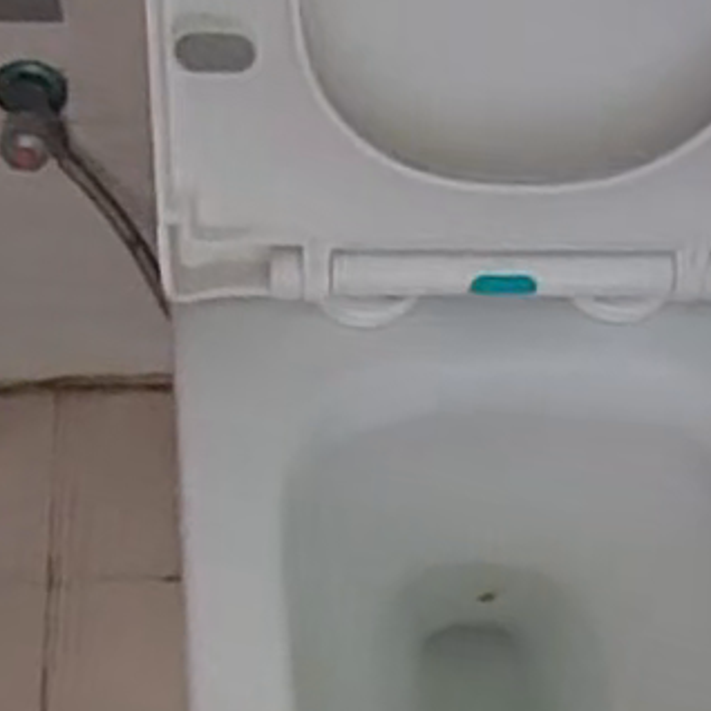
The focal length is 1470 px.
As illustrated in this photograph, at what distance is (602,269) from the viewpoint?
74.7cm

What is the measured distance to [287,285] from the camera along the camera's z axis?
0.74m

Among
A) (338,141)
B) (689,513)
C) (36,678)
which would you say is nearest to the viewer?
(338,141)

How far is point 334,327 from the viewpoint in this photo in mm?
747

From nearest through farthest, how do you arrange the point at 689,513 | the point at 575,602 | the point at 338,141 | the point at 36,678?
the point at 338,141
the point at 689,513
the point at 575,602
the point at 36,678

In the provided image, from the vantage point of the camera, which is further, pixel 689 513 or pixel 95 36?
pixel 95 36

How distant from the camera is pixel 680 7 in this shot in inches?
27.74

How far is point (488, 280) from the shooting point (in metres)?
0.74

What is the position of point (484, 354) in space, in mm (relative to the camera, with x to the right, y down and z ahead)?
(66, 0, 756)

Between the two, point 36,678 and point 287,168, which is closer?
point 287,168

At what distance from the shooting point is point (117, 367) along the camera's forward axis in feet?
3.81

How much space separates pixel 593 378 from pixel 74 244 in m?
0.45

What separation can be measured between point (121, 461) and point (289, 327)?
435 millimetres

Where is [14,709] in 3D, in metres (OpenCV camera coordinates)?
(-0.234, 0.243, 1.002)

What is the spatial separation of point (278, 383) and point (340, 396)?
3.3 cm

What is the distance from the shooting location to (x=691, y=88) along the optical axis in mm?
724

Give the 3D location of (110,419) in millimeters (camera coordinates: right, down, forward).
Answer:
(-194, 51, 1168)

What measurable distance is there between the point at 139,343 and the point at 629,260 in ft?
1.65

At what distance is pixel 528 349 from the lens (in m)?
0.76

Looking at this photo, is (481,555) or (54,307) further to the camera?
(54,307)

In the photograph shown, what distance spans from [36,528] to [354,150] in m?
0.52

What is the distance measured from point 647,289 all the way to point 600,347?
0.125ft

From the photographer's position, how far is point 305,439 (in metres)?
0.75
